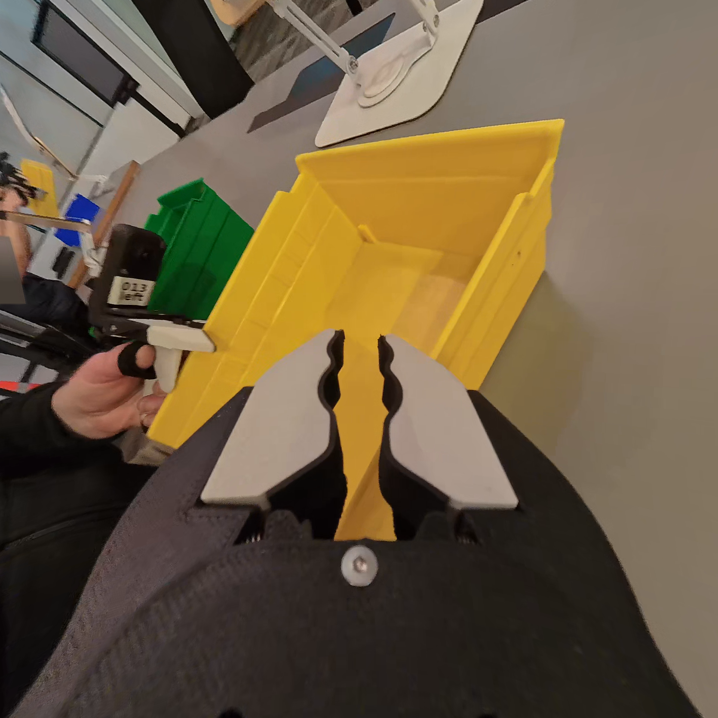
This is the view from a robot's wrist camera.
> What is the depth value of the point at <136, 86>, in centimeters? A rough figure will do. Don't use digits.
one hundred sixty-two centimetres
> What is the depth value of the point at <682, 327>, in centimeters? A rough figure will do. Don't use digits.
sixteen centimetres
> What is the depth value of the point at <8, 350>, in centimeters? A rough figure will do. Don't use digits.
one hundred fifty-eight centimetres
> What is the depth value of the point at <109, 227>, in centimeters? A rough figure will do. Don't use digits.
one hundred fifty-seven centimetres
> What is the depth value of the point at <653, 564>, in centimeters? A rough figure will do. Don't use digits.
fourteen centimetres
